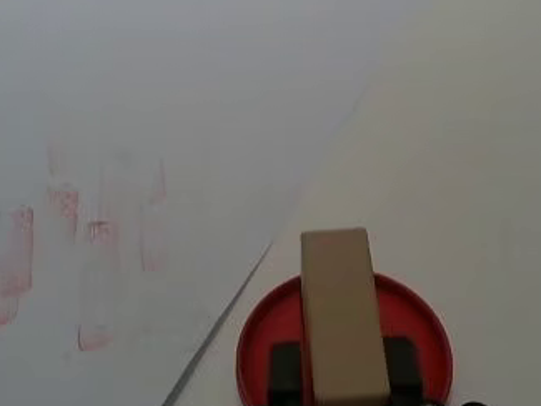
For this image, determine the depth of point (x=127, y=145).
27.3 centimetres
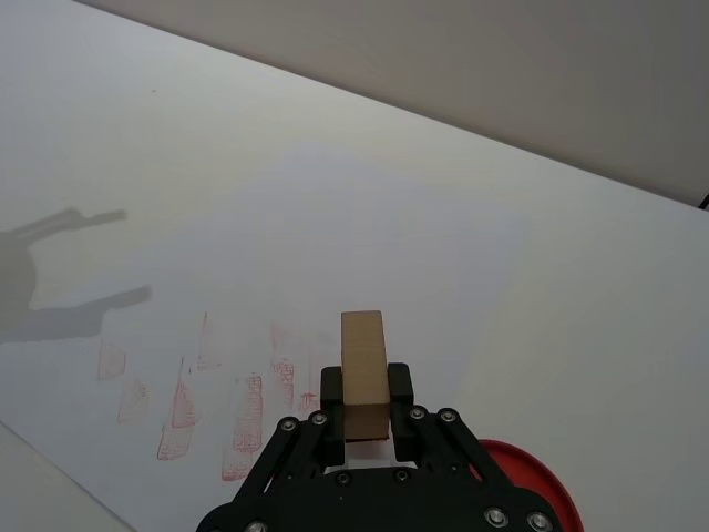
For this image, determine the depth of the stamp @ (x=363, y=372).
16.4 centimetres
